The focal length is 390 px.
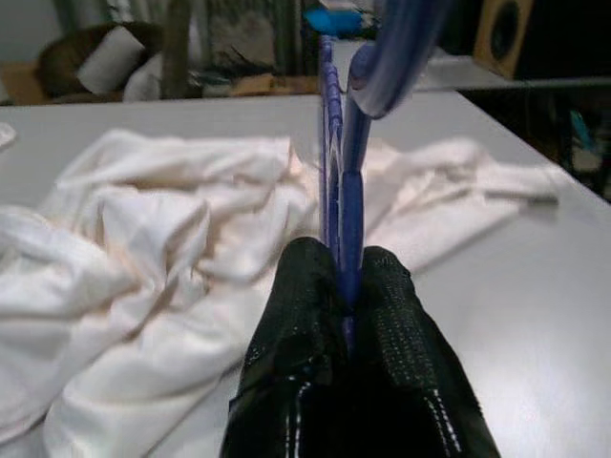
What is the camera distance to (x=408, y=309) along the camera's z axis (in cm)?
6.7

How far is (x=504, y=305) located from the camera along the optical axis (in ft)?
0.88

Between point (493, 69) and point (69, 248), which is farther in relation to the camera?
point (493, 69)

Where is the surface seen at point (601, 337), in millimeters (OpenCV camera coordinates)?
(191, 71, 243)

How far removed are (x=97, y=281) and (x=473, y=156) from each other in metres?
0.36

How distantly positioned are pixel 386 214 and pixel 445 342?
10.47 inches

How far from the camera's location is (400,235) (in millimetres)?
310

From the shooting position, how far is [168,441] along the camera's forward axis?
191mm

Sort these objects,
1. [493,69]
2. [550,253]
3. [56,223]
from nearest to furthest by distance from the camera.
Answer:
[56,223] → [550,253] → [493,69]

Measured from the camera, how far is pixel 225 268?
0.733 feet

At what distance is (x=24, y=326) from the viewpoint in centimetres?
19.0

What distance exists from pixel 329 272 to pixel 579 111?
1040 millimetres

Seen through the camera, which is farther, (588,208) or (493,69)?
(493,69)

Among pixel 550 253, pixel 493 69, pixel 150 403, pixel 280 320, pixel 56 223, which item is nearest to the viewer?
pixel 280 320

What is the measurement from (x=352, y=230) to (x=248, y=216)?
167mm

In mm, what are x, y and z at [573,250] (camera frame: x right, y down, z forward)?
(223, 21, 314)

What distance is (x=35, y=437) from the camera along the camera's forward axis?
20.0 cm

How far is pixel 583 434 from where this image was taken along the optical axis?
192 mm

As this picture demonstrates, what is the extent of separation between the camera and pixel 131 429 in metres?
0.18

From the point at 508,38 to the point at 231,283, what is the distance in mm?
823

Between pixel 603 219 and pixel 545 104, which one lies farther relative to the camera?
pixel 545 104

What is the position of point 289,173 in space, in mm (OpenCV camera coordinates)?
(-9, -37, 275)

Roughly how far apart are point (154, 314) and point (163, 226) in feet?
0.16
